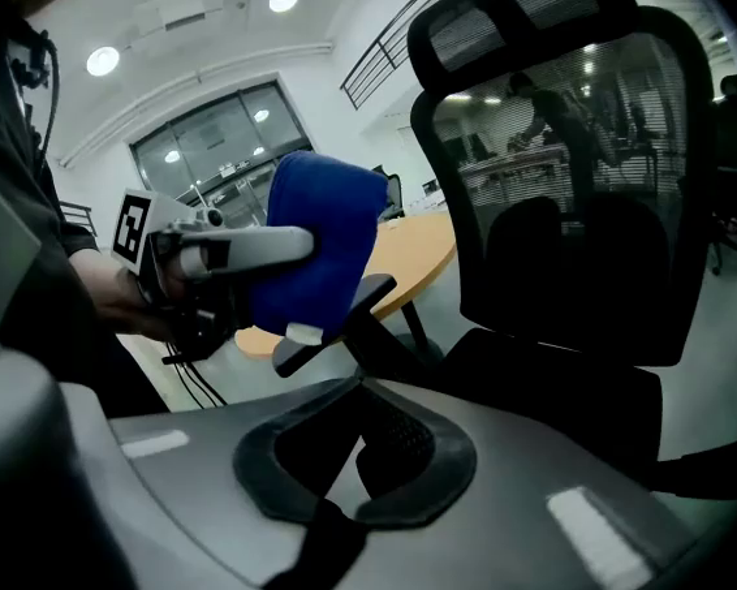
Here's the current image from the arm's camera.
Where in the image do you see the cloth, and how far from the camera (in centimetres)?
(x=317, y=254), 13.9 cm
